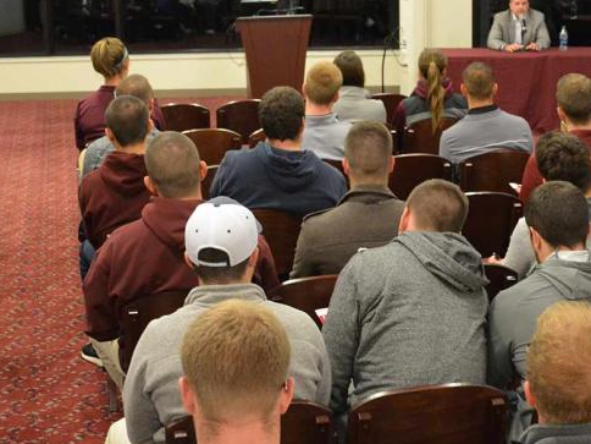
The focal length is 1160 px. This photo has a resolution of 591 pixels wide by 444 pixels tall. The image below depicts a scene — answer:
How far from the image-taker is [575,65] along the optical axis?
11.5m

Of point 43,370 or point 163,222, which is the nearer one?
point 163,222

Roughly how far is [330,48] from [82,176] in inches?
381

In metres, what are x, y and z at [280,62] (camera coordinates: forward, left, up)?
(11.33, 0.14, 1.53)

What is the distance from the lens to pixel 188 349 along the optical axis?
81.8 inches

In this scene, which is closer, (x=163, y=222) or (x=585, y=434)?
(x=585, y=434)

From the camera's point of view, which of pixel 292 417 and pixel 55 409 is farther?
pixel 55 409

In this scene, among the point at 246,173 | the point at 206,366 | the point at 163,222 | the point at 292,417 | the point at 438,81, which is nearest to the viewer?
the point at 206,366

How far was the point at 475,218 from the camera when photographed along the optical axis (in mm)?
5418

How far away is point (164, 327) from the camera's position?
311 cm

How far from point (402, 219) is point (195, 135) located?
2.98 m

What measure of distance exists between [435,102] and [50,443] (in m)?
3.72

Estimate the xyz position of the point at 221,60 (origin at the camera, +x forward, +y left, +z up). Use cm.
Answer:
(1502, 93, 205)

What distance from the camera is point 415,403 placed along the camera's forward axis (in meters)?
3.01

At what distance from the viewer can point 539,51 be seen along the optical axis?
1162cm

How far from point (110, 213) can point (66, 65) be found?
32.7 ft

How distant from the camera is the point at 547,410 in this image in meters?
2.13

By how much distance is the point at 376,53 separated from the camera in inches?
598

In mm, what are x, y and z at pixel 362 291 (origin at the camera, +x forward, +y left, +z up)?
(3377, -196, -204)

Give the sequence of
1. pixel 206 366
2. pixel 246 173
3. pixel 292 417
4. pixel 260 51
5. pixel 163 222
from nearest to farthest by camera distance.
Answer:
pixel 206 366 < pixel 292 417 < pixel 163 222 < pixel 246 173 < pixel 260 51

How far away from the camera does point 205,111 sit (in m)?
8.46

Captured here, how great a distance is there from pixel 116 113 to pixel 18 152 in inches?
247

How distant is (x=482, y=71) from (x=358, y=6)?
9187mm
